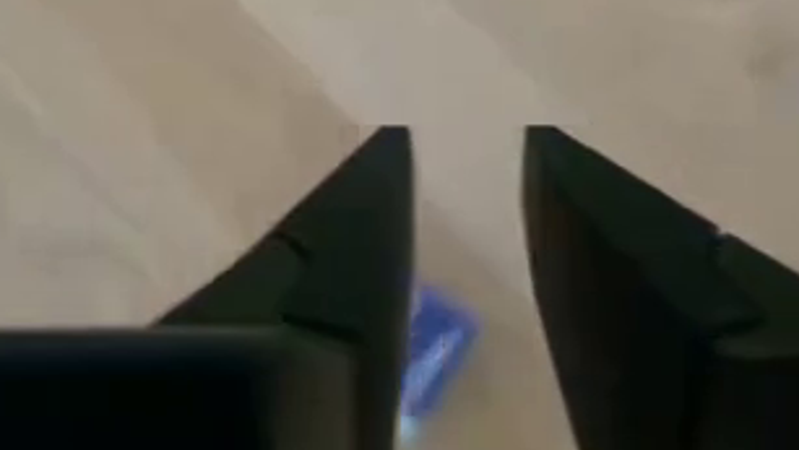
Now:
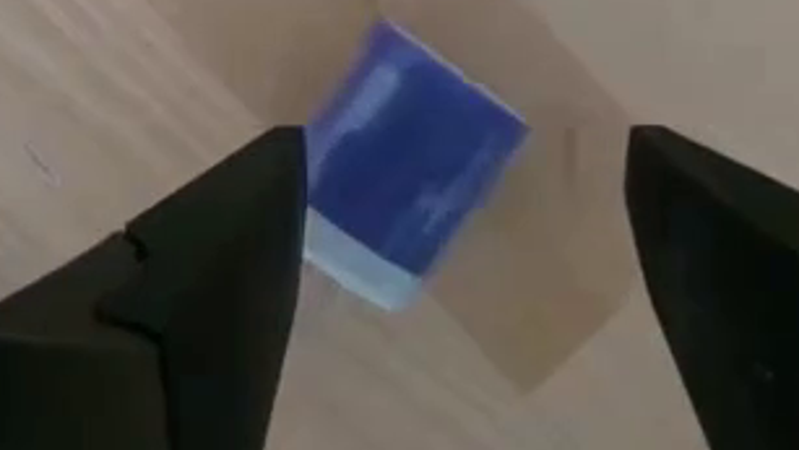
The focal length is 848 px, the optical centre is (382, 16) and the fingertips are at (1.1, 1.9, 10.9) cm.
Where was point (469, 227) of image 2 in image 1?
[452, 385]
